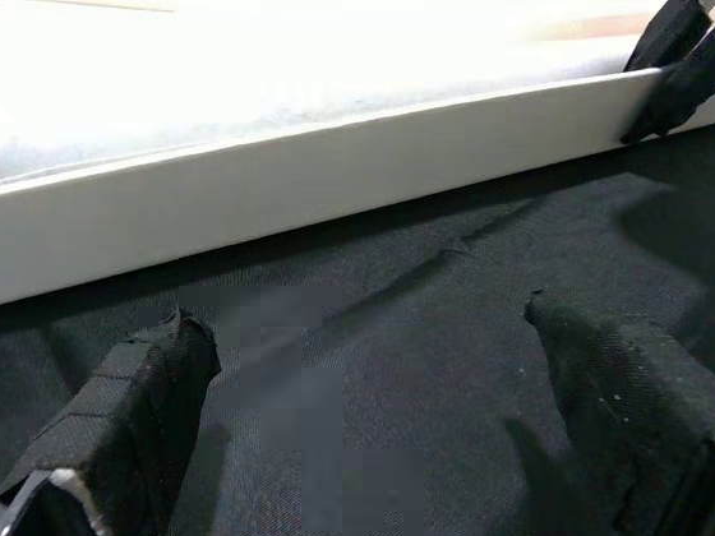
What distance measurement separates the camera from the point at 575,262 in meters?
0.190

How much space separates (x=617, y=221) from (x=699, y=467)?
0.170 metres

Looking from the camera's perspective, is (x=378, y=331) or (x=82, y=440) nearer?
(x=82, y=440)

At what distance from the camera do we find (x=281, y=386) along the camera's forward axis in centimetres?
14.6

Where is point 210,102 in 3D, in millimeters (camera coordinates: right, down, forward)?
(-49, -55, 173)

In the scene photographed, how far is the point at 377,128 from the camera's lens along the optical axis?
0.164 m

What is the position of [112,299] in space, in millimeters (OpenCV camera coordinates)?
(-72, 9, 153)

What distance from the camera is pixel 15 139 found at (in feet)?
0.487

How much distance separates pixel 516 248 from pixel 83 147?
149 millimetres

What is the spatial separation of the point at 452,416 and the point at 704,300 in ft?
0.376

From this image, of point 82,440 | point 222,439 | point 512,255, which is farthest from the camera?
point 512,255

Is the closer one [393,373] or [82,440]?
[82,440]

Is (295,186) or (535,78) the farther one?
(535,78)

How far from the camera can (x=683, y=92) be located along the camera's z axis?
221 mm

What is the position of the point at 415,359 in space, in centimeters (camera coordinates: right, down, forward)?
(1.8, 2.7, 15.8)

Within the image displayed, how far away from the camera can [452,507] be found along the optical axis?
128 mm

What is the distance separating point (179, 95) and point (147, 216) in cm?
5.0

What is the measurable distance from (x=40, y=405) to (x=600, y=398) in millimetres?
129

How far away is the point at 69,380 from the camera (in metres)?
0.132

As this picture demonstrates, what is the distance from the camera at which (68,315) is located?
14.7 cm

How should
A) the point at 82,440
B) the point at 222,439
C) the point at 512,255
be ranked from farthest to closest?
the point at 512,255
the point at 222,439
the point at 82,440

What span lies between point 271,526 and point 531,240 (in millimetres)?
134

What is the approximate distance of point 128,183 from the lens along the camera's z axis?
5.28 inches
